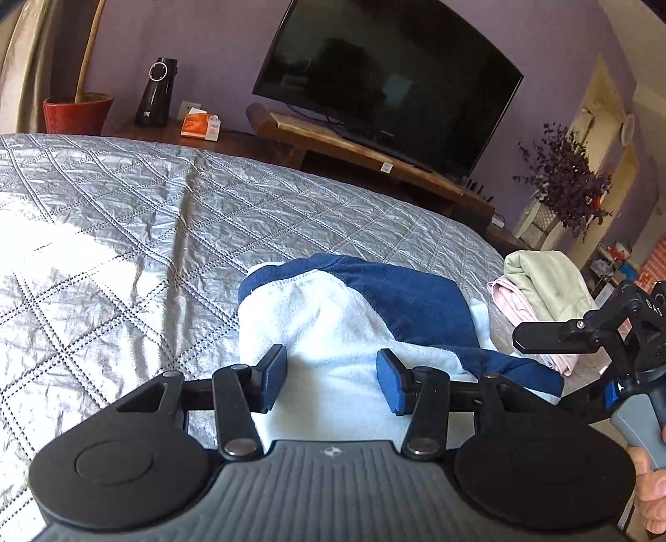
Give me the depth of the silver quilted bed at [125, 217]. Answer in a sentence.
The silver quilted bed at [125, 217] is at a depth of 23.1 cm.
What depth does the camera see the white-and-navy garment at [354, 317] at? Answer in a sentence.
In camera coordinates, the white-and-navy garment at [354, 317] has a depth of 17.5 cm.
Where along the depth axis is the point at [217, 126], counting from the camera? Answer in a sentence.
The point at [217, 126] has a depth from the camera of 88.8 cm.
Camera-wise, the point at [407, 162] or the point at [294, 66], which is closer? Answer in a sentence.
From the camera's viewpoint, the closer of the point at [407, 162] and the point at [294, 66] is the point at [294, 66].
At what distance from the camera does the point at [139, 440] appear? Answer in a sentence.
The picture puts the point at [139, 440] at a depth of 5.4 cm.
Tell me: the point at [397, 101] or the point at [113, 313], which is nearer the camera? Answer in a sentence.
Between the point at [397, 101] and the point at [113, 313], the lens is nearest to the point at [113, 313].
